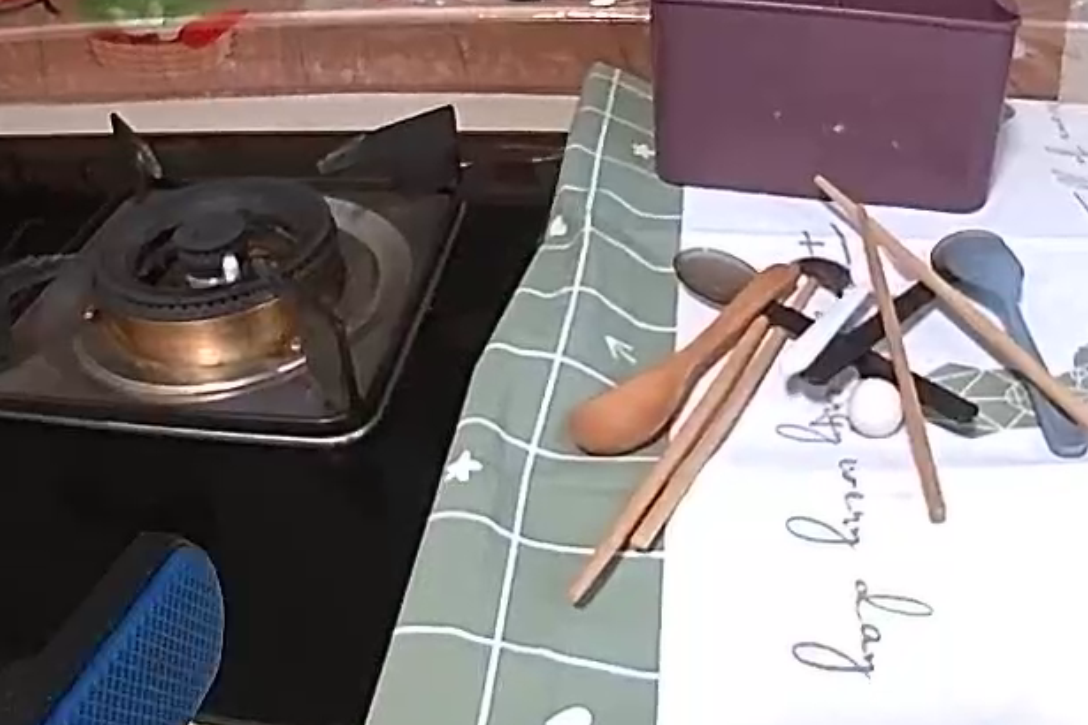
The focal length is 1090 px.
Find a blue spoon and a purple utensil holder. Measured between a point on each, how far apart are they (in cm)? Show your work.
Blue spoon: pixel (973, 255), depth ≈ 50.6 cm
Purple utensil holder: pixel (786, 71), depth ≈ 54.4 cm
Gap across the image ≈ 12.6 cm
Depth gap = 54.4 - 50.6 = 3.8 cm
Distance = sqrt(gap across the image^2 + depth gap^2) = sqrt(12.6^2 + 3.8^2) = 13.2 cm
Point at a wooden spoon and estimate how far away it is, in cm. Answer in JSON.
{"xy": [639, 407], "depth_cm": 40.6}
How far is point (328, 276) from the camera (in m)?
0.462
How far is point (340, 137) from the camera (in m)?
0.631
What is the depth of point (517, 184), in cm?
57.6
